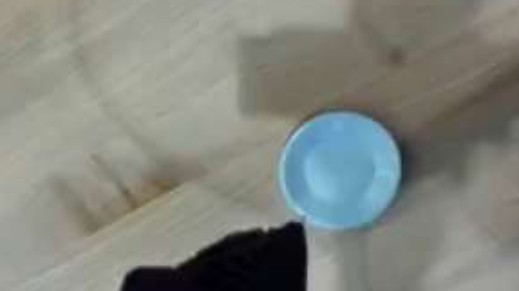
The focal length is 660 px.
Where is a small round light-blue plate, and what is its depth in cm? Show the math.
Pixel: (340, 167)
Opposite edges: (279, 170), (400, 170)
Span in the image = 400 - 279 = 121 px
True span ≈ 7.9 cm
Depth = focal length × true span / span in the image = 660 × 7.9 / 121 = 43.1 cm
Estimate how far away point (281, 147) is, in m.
0.431
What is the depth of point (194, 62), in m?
0.411
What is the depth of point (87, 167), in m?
0.430
